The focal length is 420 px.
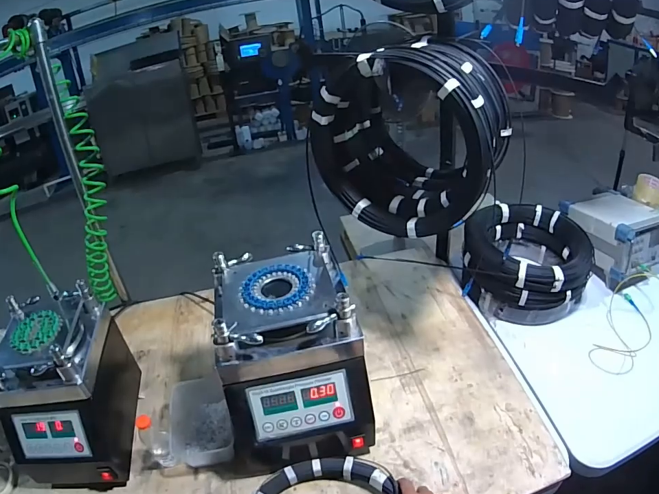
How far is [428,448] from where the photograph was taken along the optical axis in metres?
0.665

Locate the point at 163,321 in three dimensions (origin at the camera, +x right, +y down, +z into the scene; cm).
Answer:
(-42.9, 19.1, 102.1)

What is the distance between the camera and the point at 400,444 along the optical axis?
682 millimetres

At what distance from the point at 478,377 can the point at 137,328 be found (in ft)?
2.747

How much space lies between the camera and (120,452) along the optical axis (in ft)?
2.146

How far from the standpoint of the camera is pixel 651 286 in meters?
0.971

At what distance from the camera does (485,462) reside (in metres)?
0.626

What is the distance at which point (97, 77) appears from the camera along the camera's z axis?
3888 mm

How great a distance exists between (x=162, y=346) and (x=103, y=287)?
0.901 ft

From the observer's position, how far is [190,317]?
1027mm

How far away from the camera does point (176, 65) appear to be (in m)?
3.770

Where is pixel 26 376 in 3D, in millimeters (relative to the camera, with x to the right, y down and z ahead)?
(-503, 209, 545)

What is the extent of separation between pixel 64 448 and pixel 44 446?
1.73 inches

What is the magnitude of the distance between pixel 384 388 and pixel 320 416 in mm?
224

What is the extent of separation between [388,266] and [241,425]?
0.629m

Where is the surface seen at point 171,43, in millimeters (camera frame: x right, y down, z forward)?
(-1676, -2258, 4009)

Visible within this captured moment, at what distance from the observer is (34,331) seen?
0.601m
